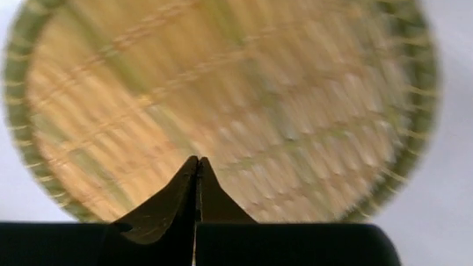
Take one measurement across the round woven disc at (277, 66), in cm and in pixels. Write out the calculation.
Real size ≈ 18.0 cm
Edges: (6, 66), (435, 66)
Apparent size = 435 - 6 = 429 px
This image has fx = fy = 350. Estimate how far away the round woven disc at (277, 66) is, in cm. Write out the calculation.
Distance = focal length · real size / apparent size = 350 · 18.0 / 429 = 14.7 cm
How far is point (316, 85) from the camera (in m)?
0.153
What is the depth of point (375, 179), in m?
0.176
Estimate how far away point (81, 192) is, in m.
0.171
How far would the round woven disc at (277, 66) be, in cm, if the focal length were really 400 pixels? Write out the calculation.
Distance = focal length · real size / apparent size = 400 · 18.0 / 429 = 16.8 cm
